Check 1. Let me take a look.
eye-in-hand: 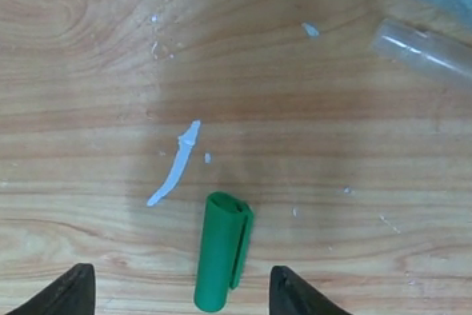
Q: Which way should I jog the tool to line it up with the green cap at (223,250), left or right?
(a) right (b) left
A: a
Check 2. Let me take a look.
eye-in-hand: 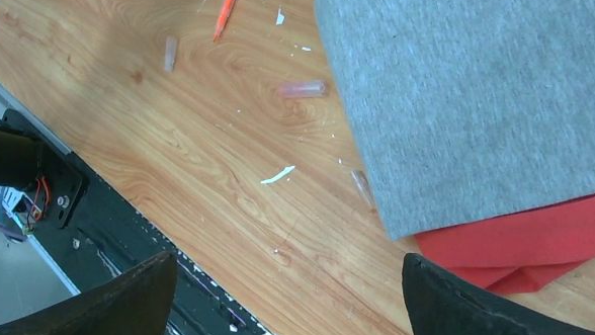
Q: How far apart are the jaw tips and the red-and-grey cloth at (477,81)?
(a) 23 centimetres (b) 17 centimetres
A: b
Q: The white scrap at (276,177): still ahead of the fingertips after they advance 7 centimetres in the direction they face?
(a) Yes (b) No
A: a
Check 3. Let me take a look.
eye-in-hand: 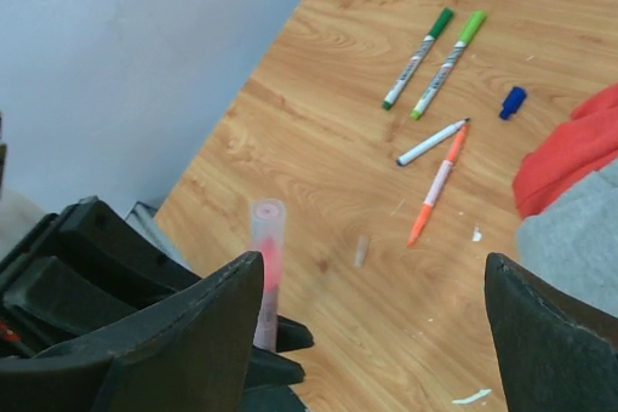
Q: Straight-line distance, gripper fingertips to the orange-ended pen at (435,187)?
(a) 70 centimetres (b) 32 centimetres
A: b
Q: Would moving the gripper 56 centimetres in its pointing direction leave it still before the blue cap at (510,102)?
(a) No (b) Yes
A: a
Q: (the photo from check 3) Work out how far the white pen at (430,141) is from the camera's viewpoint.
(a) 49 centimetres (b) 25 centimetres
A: a
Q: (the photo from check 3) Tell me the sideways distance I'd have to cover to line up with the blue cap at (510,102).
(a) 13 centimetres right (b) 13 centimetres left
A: a
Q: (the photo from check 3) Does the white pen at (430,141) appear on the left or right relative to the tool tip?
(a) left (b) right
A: b
